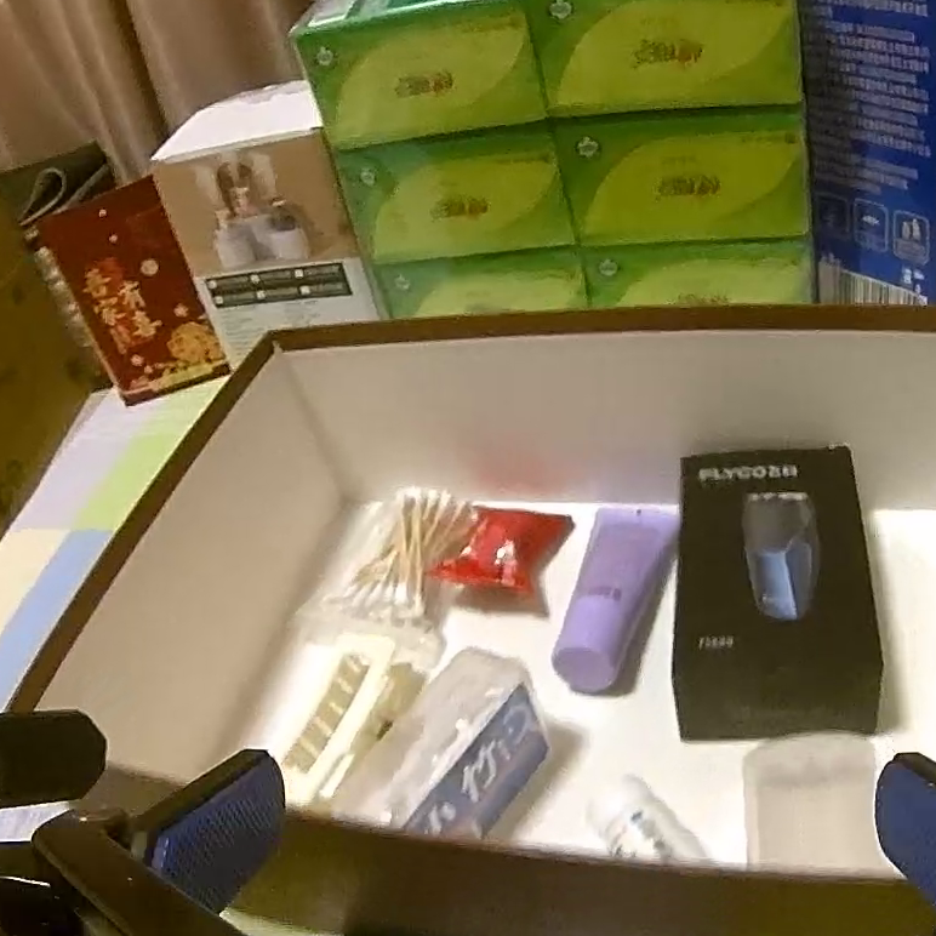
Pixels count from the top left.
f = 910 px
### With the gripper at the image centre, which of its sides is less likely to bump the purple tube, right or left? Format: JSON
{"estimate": "left"}

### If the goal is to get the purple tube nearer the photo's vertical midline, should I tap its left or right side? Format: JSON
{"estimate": "right"}

